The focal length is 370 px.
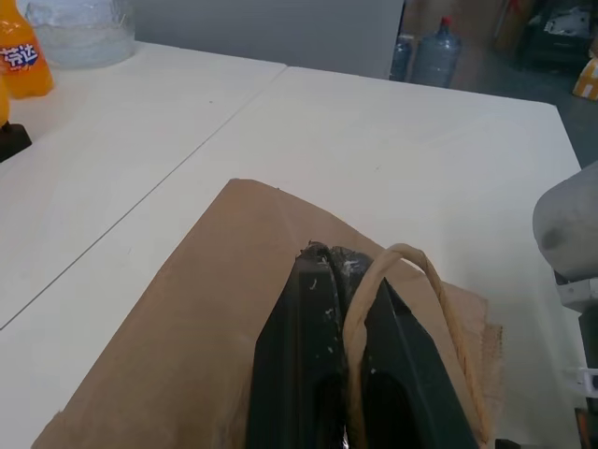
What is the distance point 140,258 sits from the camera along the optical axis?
10.80 inches

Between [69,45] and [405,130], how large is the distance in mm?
498

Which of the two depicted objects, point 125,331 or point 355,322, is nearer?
point 355,322

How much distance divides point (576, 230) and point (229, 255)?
0.158m

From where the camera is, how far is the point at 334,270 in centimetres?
7.7

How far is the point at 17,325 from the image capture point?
0.230m

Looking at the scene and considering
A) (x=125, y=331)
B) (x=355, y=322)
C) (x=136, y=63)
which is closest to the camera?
(x=355, y=322)

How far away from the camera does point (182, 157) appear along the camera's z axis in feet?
1.247

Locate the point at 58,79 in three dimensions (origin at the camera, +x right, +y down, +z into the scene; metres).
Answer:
(-0.350, -0.213, 0.532)

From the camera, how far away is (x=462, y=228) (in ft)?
1.014

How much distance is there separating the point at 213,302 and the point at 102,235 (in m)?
0.219

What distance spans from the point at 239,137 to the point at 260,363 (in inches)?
14.94

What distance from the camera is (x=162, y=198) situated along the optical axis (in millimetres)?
329

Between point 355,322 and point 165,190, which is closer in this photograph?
point 355,322

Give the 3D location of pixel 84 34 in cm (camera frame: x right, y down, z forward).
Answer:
(-32.3, -28.8, 55.0)

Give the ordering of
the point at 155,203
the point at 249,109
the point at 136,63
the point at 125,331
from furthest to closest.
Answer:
the point at 136,63
the point at 249,109
the point at 155,203
the point at 125,331

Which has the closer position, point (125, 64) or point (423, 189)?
point (423, 189)

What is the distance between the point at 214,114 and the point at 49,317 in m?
0.300

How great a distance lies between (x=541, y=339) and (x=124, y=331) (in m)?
0.238

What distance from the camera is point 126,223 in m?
0.304

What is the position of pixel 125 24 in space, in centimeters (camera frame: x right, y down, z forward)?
(-28.7, -33.2, 60.5)

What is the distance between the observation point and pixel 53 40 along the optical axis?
532 millimetres

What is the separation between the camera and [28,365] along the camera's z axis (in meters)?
0.212
